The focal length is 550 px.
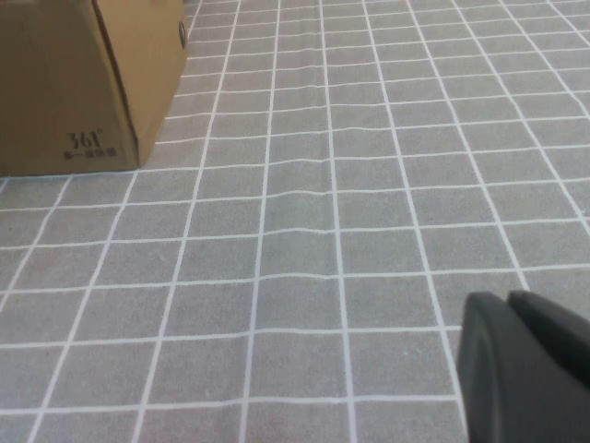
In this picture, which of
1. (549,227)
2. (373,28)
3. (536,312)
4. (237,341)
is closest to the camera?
(536,312)

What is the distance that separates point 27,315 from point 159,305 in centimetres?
7.4

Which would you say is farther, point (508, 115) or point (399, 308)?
point (508, 115)

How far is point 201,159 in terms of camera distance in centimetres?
41.7

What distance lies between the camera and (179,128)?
17.84 inches

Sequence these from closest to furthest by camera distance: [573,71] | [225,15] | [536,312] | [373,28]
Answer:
[536,312]
[573,71]
[373,28]
[225,15]

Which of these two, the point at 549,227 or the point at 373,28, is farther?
the point at 373,28

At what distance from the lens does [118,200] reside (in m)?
0.385

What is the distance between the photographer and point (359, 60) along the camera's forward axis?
52.5 centimetres

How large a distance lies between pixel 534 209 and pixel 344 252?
12.3 cm

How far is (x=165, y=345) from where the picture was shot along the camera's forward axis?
28.6 centimetres

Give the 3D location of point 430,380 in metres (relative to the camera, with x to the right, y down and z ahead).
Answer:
(0.067, 0.071, 0.258)

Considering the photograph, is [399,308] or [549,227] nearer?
[399,308]

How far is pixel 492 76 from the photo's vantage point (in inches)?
18.96

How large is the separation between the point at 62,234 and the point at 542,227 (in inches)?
11.77

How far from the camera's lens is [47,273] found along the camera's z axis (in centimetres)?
33.4

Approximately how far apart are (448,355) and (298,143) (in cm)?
21.2

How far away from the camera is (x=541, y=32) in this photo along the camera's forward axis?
0.541 meters

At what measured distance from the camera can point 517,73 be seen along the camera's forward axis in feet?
1.584

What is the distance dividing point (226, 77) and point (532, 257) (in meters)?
0.322

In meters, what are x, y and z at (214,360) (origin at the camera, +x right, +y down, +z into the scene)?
(-0.036, 0.066, 0.276)

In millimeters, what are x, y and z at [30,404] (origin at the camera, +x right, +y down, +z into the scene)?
(-122, 84, 266)

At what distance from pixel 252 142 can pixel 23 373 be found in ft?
0.751
